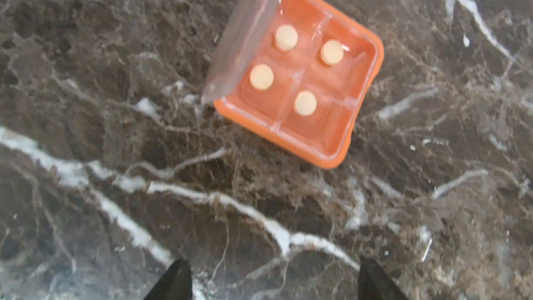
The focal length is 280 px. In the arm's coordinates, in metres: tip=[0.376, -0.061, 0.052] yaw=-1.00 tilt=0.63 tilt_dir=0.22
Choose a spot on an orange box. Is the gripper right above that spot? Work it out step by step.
Orange box: pixel (316, 136)
Spot straight below the gripper: (252, 240)
Error right in the image ≈ 0.027 m
Error up in the image ≈ 0.047 m
Image right, in the arm's axes = (cos(yaw), sin(yaw)) = (cos(-1.00), sin(-1.00)) = (0.540, -0.841)
Image up, in the arm's axes = (-sin(yaw), cos(yaw)) = (0.841, 0.540)
Move = error right × image right + error up × image up = 0.027 × (0.540, -0.841) + 0.047 × (0.841, 0.540) = (0.054, 0.003) m
New position = tip + move = (0.376, -0.061) + (0.054, 0.003) = (0.430, -0.058) m
Length of the move = √(0.054² + 0.003²) = 0.054 m
Lined up (within 0.02 m)? 0.054 ≥ 0.02, so no
